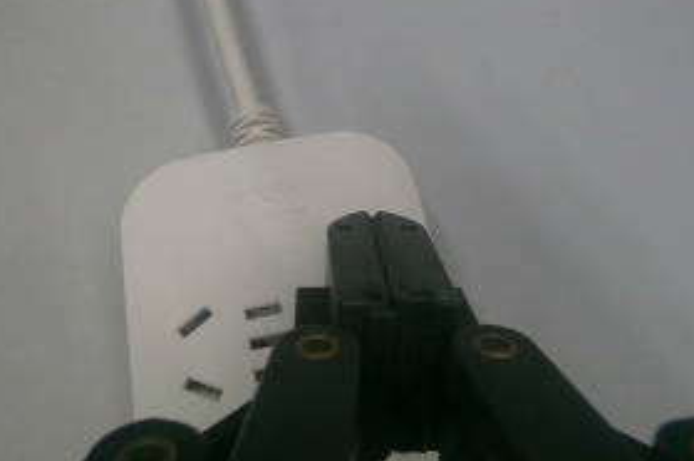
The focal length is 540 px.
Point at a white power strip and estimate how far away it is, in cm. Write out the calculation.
Pixel: (229, 214)
Edges: (131, 356), (349, 135)
Size in pixels = √((349 − 131)² + (356 − 135)²) = 310 px
Physical size ≈ 6.7 cm
Distance = focal length × physical size / size in pixels = 540 × 6.7 / 310 = 11.7 cm
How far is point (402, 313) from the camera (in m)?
0.072
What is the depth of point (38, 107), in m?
0.167
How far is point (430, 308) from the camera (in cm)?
7.2
